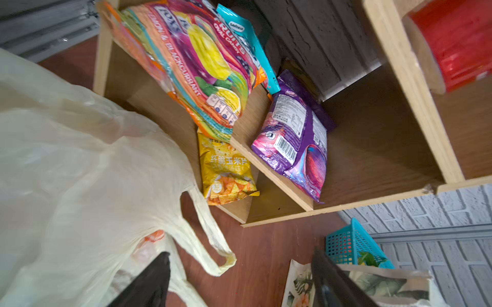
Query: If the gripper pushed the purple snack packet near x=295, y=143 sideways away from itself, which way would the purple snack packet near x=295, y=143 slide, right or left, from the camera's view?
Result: right
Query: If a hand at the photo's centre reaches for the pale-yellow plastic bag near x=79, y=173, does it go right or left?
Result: left
